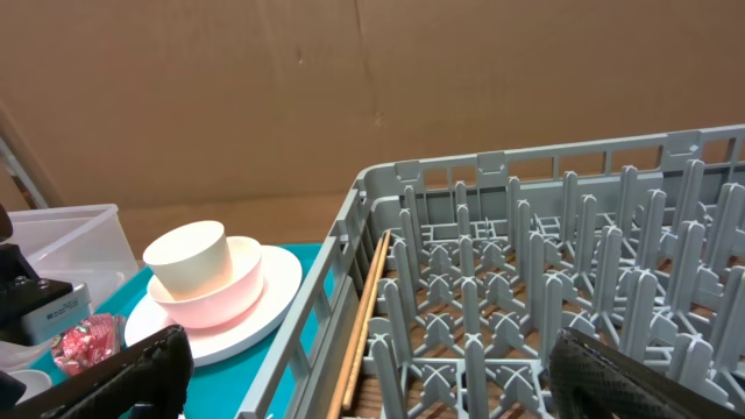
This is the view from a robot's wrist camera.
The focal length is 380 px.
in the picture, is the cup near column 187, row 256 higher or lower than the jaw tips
higher

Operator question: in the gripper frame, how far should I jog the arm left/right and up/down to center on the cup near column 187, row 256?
0.172 m left, 0.117 m down

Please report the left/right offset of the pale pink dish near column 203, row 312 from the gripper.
0.164 m left

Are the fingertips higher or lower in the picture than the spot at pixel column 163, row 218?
lower

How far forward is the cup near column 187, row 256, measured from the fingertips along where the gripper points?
0.229 m

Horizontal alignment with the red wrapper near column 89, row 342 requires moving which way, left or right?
left

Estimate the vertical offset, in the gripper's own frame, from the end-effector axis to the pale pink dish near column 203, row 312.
0.175 m down

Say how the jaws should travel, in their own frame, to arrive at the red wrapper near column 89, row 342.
0.282 m left, 0.207 m down, 0.211 m forward

